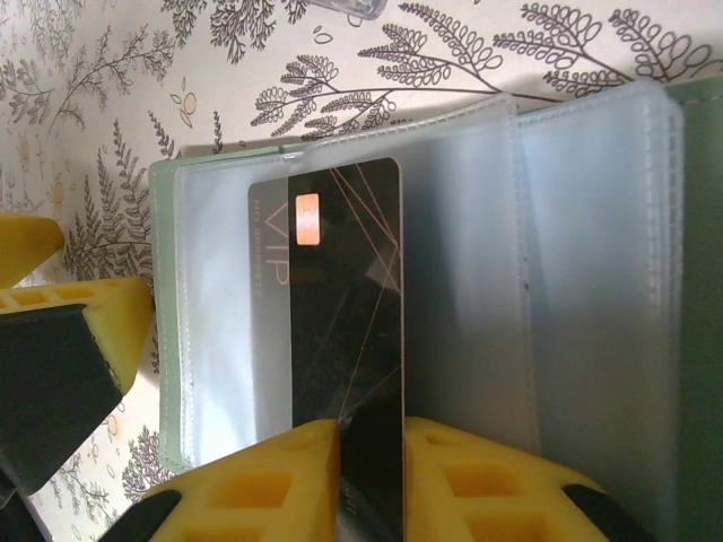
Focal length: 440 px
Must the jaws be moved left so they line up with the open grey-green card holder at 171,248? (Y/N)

Y.

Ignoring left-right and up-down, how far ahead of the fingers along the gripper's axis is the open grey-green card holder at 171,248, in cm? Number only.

7.3

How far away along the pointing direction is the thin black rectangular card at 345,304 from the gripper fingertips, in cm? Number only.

1.1

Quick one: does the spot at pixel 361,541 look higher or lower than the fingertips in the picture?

Lower.

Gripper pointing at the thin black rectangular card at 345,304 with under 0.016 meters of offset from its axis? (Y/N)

N.

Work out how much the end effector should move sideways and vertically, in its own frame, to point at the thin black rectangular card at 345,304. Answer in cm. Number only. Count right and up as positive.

[-0.5, 2.6]

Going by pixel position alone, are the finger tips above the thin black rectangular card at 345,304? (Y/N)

N.

